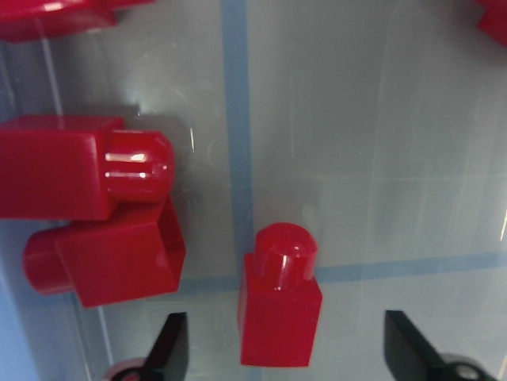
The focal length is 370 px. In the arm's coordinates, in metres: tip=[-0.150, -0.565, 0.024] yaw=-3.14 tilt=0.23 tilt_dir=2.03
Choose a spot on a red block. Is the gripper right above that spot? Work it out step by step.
Red block: at (280, 295)
Spot straight below the gripper: (284, 323)
Offset right in the image ≈ -0.002 m
Offset up in the image ≈ 0.019 m
Image right, in the arm's axes = (cos(yaw), sin(yaw)) = (cos(-3.14), sin(-3.14)) = (-1.000, -0.002)
Image up, in the arm's axes = (-sin(yaw), cos(yaw)) = (0.002, -1.000)
Move = offset right × image right + offset up × image up = -0.002 × (-1.000, -0.002) + 0.019 × (0.002, -1.000) = (0.002, -0.019) m
New position = tip + move = (-0.150, -0.565) + (0.002, -0.019) = (-0.148, -0.584) m
Length of the move = √(0.002² + (-0.019)²) = 0.019 m
Lined up (within 0.02 m)? 0.019 < 0.02, so yes
